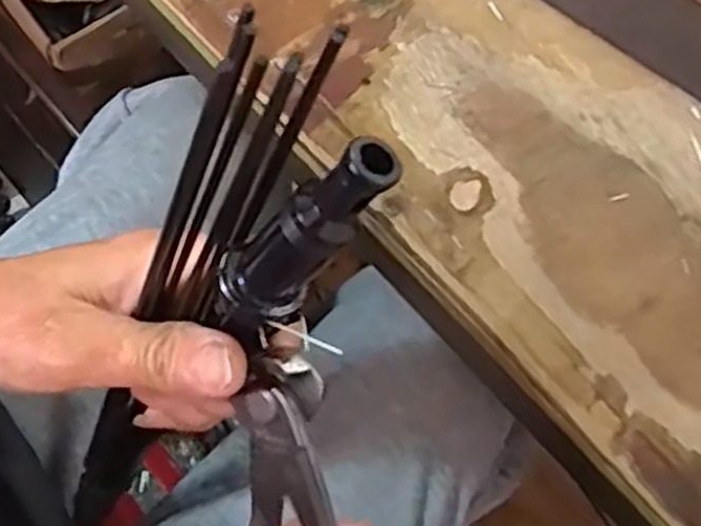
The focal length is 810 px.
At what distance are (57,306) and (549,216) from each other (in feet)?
0.831

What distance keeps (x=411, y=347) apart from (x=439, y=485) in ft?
0.234

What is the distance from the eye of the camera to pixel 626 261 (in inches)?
16.35

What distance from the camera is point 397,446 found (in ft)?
1.478

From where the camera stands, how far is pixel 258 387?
0.240 metres

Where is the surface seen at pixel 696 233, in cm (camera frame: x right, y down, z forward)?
(15.7, -1.7, 42.5)

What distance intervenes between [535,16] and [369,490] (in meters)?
0.262

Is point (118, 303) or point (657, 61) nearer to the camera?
point (118, 303)

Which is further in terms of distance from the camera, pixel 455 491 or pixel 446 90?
pixel 455 491

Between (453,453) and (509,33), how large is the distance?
221 millimetres

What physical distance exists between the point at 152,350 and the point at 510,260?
0.693ft

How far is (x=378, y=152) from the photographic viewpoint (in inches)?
7.34

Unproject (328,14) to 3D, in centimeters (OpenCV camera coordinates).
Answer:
(-1.2, -13.1, 41.9)

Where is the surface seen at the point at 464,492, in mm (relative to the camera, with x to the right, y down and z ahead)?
(56, 120, 471)

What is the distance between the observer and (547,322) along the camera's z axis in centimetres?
39.9

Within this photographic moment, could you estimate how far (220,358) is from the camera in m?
0.229

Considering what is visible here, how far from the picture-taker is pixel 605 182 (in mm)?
423

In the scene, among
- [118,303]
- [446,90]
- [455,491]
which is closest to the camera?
[118,303]

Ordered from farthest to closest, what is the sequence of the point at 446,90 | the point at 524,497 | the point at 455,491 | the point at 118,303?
1. the point at 524,497
2. the point at 455,491
3. the point at 446,90
4. the point at 118,303

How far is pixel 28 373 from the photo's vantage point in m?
0.246

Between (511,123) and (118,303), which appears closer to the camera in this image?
(118,303)

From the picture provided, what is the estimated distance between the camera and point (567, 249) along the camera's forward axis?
0.412 meters

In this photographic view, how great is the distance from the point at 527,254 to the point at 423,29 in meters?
0.125
